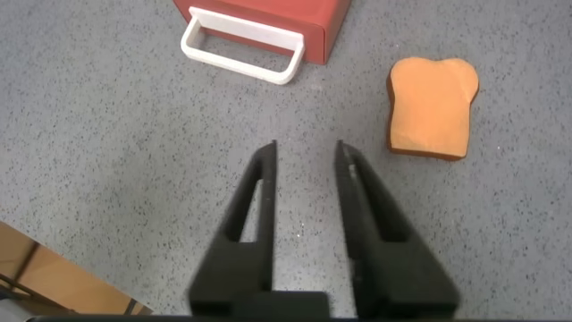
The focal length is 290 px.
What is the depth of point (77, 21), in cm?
44.3
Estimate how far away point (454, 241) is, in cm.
30.6
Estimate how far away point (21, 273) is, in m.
1.156
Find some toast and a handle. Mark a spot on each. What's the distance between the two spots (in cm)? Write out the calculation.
Toast: at (432, 106), depth ≈ 31.9 cm
Handle: at (241, 45), depth ≈ 39.4 cm
Gap in the image plane ≈ 24.2 cm
Depth gap = 39.4 - 31.9 = 7.5 cm
Distance = sqrt(gap in the image plane^2 + depth gap^2) = sqrt(24.2^2 + 7.5^2) = 25.3 cm
